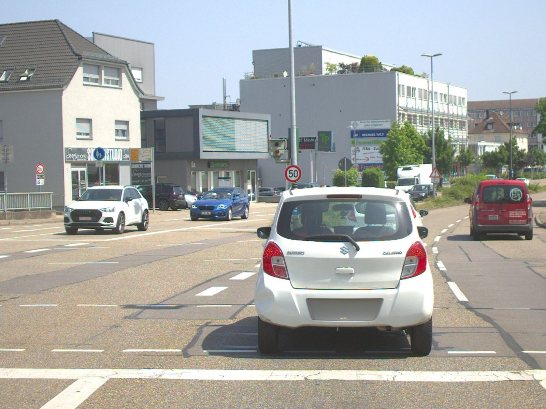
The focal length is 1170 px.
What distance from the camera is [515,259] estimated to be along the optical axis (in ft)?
81.6

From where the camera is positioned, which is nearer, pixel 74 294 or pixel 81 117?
pixel 74 294

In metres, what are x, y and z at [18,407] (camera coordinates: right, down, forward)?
(-1.79, 1.42, 8.25)

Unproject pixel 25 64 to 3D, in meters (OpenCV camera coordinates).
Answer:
(-15.90, -8.98, 75.29)

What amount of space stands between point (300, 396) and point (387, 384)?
3.02 ft

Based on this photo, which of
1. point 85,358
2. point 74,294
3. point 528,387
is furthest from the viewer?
point 74,294

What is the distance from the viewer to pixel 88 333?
12377 mm

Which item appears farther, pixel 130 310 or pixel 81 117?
pixel 81 117

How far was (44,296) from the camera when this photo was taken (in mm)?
16402

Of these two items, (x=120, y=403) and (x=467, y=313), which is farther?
(x=467, y=313)

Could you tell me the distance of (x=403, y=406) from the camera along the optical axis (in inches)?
325

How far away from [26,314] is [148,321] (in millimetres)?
1789

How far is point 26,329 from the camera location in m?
12.6

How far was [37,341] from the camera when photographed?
11.7 m

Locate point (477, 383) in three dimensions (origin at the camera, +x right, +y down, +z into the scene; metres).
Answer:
(1.61, 1.41, 9.22)

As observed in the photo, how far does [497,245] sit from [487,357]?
2085cm

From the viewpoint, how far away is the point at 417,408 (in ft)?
27.0

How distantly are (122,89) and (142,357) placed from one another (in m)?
68.1

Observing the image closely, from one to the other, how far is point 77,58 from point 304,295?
65784 mm

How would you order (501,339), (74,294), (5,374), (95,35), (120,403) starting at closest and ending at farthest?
(120,403)
(5,374)
(501,339)
(74,294)
(95,35)

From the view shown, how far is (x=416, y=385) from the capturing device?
9.20m

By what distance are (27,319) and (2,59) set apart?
65.5 metres

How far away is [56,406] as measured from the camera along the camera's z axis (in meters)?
8.23
